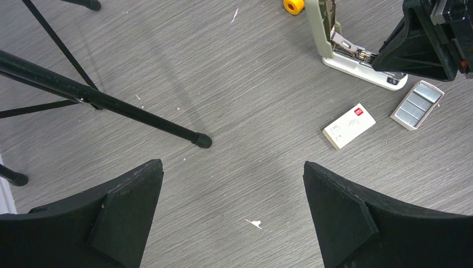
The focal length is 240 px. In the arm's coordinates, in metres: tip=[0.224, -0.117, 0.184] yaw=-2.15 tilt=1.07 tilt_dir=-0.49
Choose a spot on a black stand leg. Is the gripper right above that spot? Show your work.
Black stand leg: at (17, 178)
Spot straight below the gripper: (253, 173)
Gap right in the image ≈ -0.341 m
Gap up in the image ≈ -0.007 m
Image right, in the arm's axes = (cos(yaw), sin(yaw)) = (cos(-2.15), sin(-2.15)) = (-0.547, -0.837)
Image up, in the arm's axes = (-sin(yaw), cos(yaw)) = (0.837, -0.547)
Move = gap right · image right + gap up · image up = -0.341 · (-0.547, -0.837) + (-0.007) · (0.837, -0.547) = (0.181, 0.289) m
New position = tip + move = (0.224, -0.117) + (0.181, 0.289) = (0.405, 0.172) m
Length of the move = √(0.181² + 0.289²) = 0.341 m
Lined up (within 0.02 m)? 0.341 ≥ 0.02, so no
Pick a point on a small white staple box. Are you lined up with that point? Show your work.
Small white staple box: at (355, 121)
Spot straight below the gripper: (253, 173)
Gap right in the image ≈ 0.125 m
Gap up in the image ≈ 0.060 m
Image right, in the arm's axes = (cos(yaw), sin(yaw)) = (cos(-2.15), sin(-2.15)) = (-0.547, -0.837)
Image up, in the arm's axes = (-sin(yaw), cos(yaw)) = (0.837, -0.547)
Move = gap right · image right + gap up · image up = 0.125 · (-0.547, -0.837) + 0.060 · (0.837, -0.547) = (-0.018, -0.137) m
New position = tip + move = (0.224, -0.117) + (-0.018, -0.137) = (0.206, -0.254) m
Length of the move = √((-0.018)² + (-0.137)²) = 0.138 m
Lined up (within 0.02 m)? 0.138 ≥ 0.02, so no
